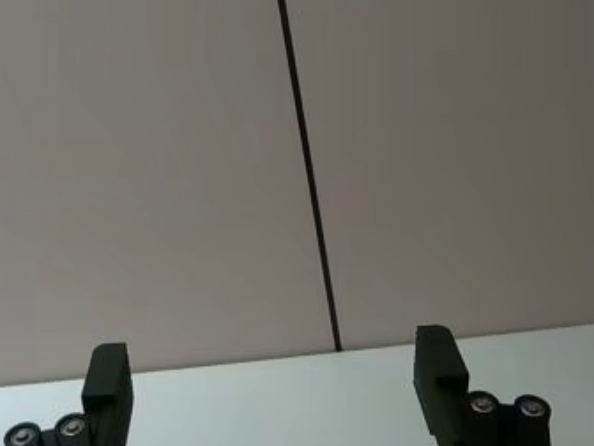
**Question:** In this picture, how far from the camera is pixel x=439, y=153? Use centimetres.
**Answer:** 42.5 cm

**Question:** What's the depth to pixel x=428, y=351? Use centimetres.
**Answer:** 17.1 cm

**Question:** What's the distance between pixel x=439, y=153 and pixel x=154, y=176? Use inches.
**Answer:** 6.9 in

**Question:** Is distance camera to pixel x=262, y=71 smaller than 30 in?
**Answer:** Yes

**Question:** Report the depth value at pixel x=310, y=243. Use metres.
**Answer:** 0.463 m

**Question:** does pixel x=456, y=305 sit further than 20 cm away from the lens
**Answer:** Yes

